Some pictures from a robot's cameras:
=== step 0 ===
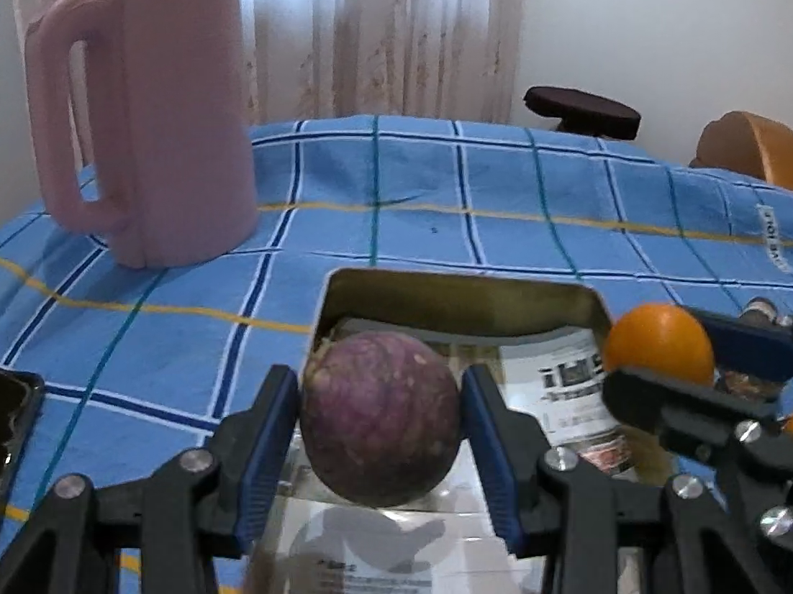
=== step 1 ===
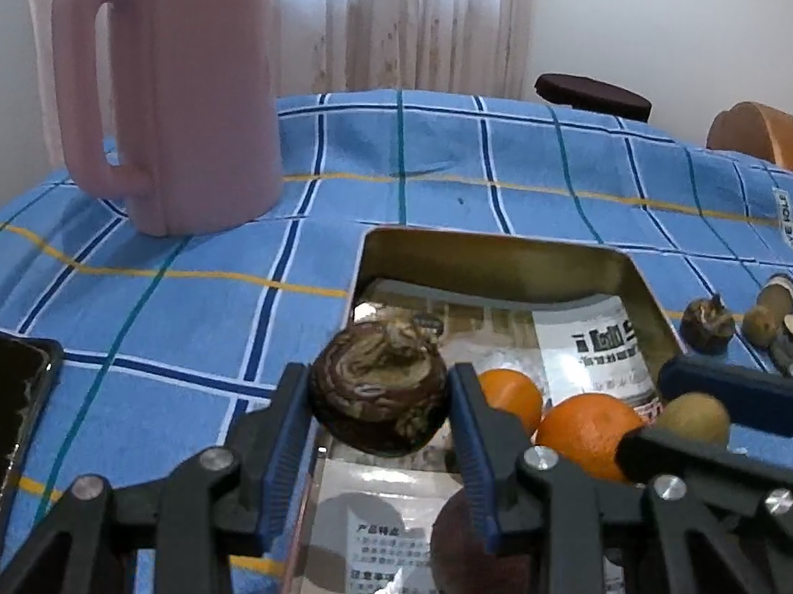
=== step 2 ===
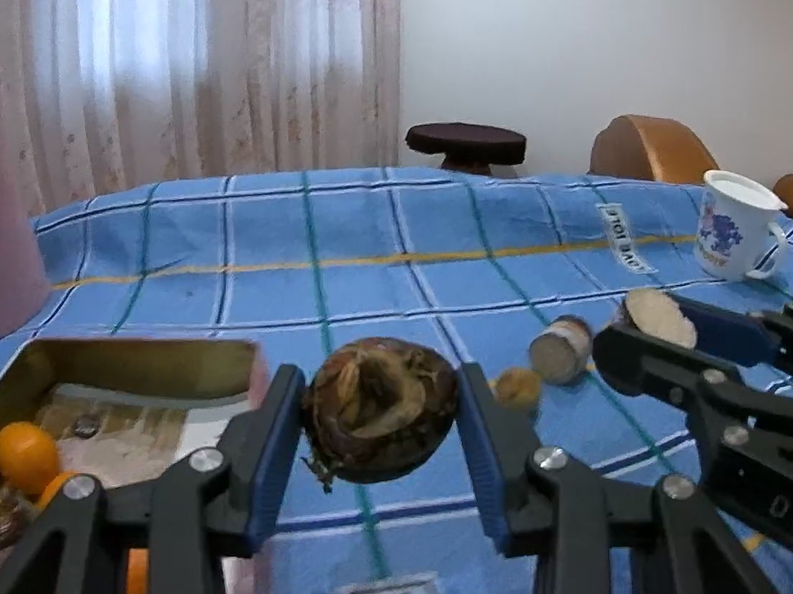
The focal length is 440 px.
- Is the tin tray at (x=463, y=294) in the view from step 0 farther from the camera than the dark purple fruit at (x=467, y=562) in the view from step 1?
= Yes
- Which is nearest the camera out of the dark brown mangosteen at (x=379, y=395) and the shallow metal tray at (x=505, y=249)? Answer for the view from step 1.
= dark brown mangosteen
